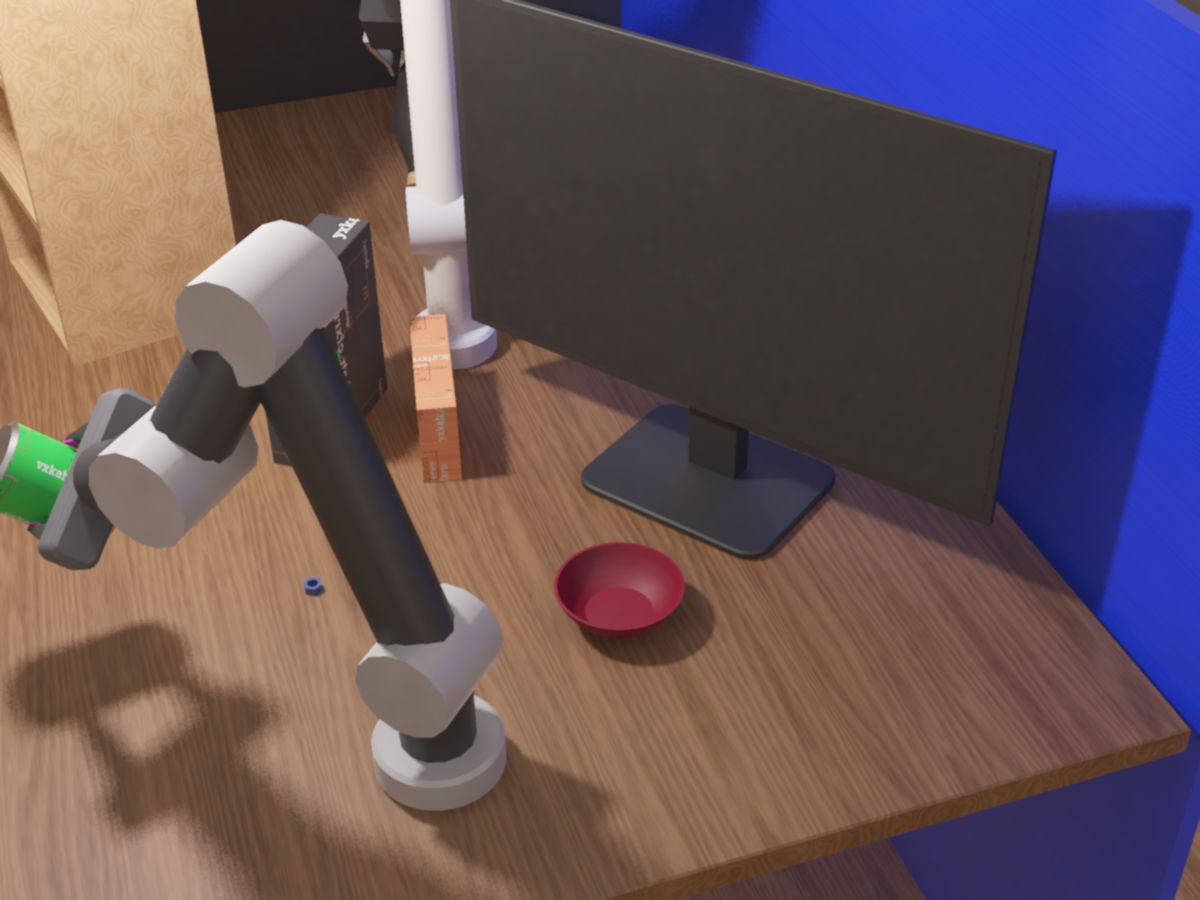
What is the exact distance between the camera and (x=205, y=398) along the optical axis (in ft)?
3.808

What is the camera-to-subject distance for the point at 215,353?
115.0 centimetres

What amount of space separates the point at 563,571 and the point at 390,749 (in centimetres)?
25.8

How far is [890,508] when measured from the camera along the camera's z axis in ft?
5.407

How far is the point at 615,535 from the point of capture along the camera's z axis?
1619 mm

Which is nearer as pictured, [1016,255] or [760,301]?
[1016,255]

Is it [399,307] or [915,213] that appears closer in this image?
[915,213]

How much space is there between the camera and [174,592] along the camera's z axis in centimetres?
156.0

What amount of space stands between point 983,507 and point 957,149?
1.117 feet

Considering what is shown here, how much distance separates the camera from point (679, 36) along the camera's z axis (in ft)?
7.460

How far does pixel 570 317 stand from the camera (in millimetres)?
1677

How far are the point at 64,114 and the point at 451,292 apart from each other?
1.434 ft

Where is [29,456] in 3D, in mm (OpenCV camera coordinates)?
(-469, 5, 1365)

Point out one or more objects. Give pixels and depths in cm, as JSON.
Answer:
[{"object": "bowl", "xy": [619, 588], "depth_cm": 155.2}, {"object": "box", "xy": [435, 399], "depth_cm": 164.5}]

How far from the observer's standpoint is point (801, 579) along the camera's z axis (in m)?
1.565

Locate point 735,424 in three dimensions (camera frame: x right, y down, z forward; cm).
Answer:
(13.2, -2.5, 161.5)

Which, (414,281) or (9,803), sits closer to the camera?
(9,803)

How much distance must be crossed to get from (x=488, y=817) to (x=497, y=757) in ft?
0.158
